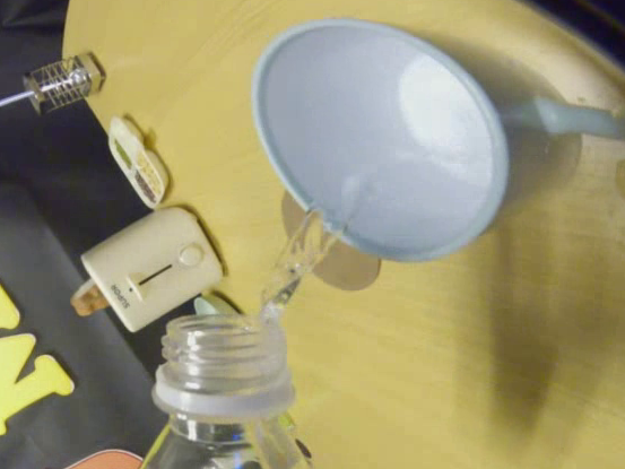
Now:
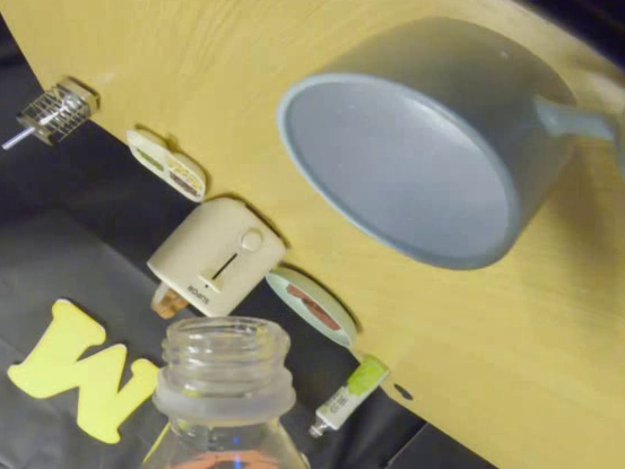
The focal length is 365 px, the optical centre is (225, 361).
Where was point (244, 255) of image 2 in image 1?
[179, 269]
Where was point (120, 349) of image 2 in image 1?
[29, 339]
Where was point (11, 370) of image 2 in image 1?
out of view
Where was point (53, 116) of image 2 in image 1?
[55, 86]
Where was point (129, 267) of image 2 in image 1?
[63, 256]
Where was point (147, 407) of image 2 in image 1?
[43, 404]
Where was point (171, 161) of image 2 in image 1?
[141, 158]
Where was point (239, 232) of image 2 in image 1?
[181, 243]
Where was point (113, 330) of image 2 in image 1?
[27, 317]
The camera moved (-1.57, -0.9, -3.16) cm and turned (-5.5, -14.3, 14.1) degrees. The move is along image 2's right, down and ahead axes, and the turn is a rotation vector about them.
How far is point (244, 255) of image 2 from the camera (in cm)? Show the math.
Match in image 1: (179, 269)
Lens distortion: too large to triangulate
Depth ≈ 47.9 cm
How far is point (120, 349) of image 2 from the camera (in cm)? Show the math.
Match in image 1: (29, 339)
Lens distortion: too large to triangulate
Depth ≈ 85.1 cm
